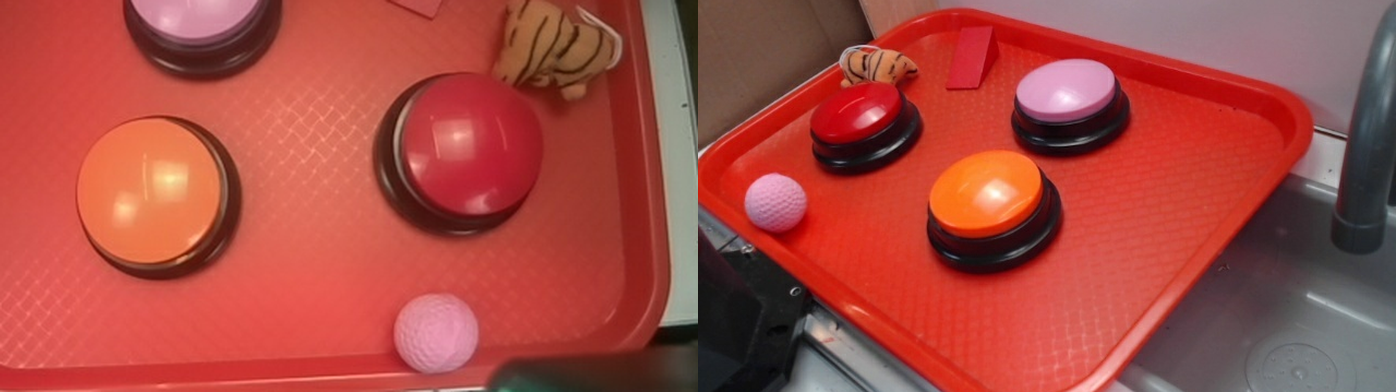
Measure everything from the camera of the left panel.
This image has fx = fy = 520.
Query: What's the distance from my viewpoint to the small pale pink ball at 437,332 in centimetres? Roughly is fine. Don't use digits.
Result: twenty-five centimetres
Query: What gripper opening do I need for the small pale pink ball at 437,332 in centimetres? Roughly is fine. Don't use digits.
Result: four centimetres
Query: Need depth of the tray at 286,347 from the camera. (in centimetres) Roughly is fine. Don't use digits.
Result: twenty-nine centimetres
